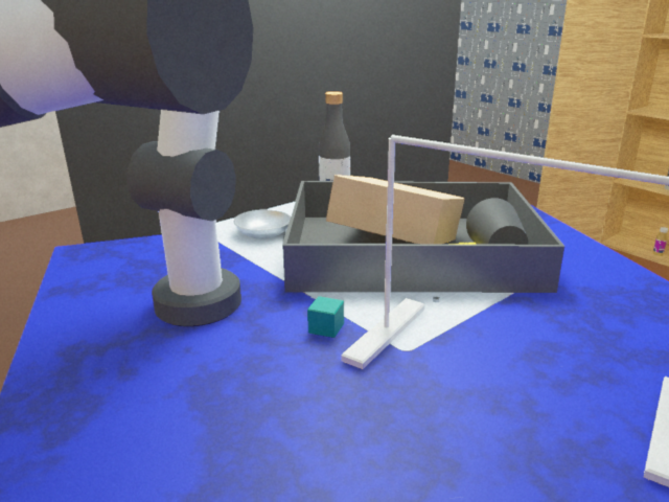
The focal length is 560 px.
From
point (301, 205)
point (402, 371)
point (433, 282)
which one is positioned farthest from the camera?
point (301, 205)

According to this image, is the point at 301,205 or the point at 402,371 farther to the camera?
the point at 301,205

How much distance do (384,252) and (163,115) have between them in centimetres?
33.5

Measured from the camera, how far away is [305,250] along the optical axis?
78.7 centimetres

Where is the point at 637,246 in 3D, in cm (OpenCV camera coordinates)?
(136.3, -2.1, 242.0)

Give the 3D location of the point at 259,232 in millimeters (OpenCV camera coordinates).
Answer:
(-127, -31, 962)

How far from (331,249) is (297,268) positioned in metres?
0.06

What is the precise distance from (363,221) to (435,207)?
117mm

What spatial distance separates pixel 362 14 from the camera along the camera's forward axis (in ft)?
4.24

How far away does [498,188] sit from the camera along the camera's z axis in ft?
3.42

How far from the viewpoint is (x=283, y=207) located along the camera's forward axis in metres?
1.14

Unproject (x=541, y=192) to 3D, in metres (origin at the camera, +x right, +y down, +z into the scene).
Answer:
(0.878, -0.245, 2.302)

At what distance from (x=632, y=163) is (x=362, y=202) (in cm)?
204.8

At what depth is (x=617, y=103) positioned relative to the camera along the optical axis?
2198mm

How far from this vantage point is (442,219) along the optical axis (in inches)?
33.19

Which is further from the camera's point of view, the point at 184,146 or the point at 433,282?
the point at 433,282

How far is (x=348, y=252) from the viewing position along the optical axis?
30.96 inches

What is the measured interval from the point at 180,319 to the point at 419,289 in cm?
33.2

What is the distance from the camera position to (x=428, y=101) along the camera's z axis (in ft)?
4.67

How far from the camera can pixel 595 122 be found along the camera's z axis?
2.21m

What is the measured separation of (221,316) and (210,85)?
18.51 inches

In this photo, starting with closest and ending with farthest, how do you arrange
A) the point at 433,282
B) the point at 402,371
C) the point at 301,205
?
the point at 402,371, the point at 433,282, the point at 301,205
